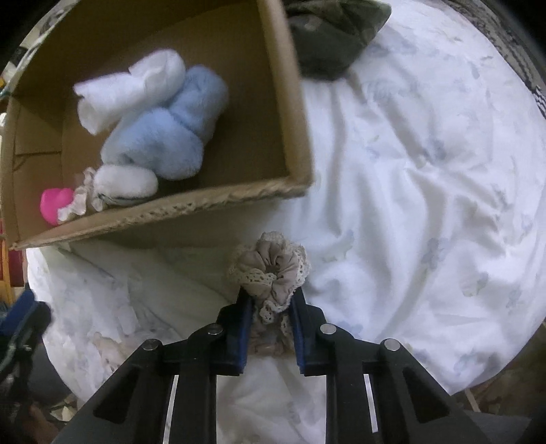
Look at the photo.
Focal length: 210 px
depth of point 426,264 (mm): 110
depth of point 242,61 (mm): 112
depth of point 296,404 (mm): 113
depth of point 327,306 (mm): 119
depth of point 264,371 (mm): 121
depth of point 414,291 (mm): 111
